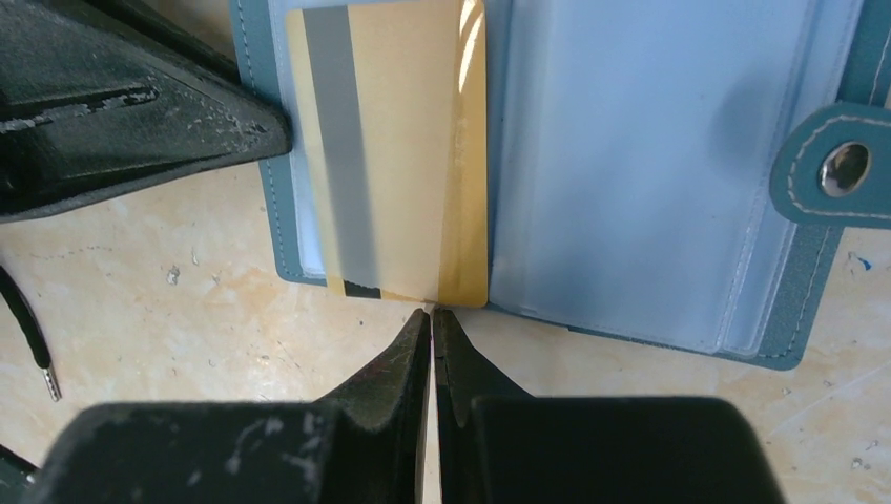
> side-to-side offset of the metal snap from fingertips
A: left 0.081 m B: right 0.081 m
B
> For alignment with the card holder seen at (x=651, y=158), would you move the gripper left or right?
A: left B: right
B
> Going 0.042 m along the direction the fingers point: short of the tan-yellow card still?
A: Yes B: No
B
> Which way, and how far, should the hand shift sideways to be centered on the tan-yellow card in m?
Left 0.012 m.
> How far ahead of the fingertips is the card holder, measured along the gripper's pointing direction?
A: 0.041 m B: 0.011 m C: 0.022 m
B
